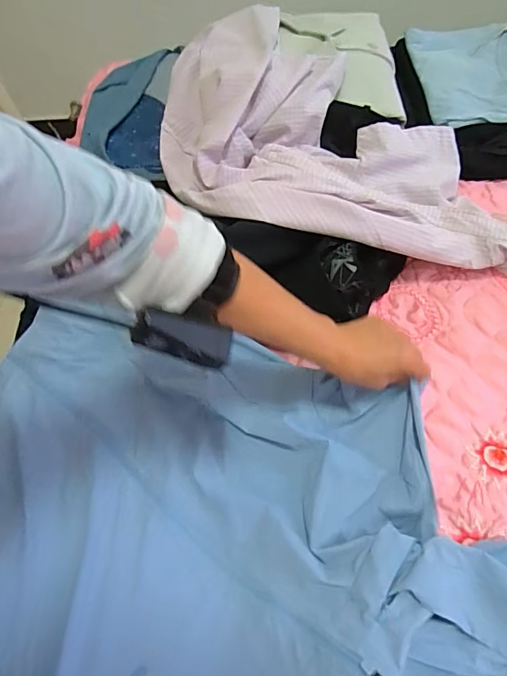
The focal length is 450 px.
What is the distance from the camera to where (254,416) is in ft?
1.735

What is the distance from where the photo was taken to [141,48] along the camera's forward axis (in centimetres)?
106.3

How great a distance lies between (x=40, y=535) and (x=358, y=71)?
77.2 centimetres

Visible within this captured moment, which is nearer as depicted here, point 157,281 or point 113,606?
point 157,281

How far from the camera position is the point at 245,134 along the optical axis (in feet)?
2.052

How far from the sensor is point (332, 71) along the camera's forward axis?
65.0 cm

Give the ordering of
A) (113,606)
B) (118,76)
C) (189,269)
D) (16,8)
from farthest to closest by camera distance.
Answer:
(16,8), (118,76), (113,606), (189,269)

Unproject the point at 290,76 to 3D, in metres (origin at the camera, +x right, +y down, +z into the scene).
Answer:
(0.063, -0.404, 0.658)

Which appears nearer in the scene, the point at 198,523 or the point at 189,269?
the point at 189,269

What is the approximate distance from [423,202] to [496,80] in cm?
33.1

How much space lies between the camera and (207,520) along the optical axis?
515 millimetres

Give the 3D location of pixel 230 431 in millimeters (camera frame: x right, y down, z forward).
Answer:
(-20, 105, 537)

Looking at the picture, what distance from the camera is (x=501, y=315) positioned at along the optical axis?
573 mm

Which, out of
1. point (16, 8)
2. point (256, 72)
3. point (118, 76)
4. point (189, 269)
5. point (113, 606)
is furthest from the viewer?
point (16, 8)

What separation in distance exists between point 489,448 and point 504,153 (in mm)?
507

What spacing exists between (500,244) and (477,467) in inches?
11.65

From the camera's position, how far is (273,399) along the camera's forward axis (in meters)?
0.535

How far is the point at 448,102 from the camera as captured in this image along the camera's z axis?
71.9 cm

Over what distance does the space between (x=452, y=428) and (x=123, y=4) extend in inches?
42.60

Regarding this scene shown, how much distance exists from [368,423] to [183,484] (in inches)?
8.76

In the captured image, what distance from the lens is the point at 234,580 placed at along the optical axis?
47.5cm

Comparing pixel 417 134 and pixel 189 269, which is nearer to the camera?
pixel 189 269

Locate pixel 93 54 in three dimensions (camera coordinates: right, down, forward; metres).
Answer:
(-0.394, -0.731, 1.149)
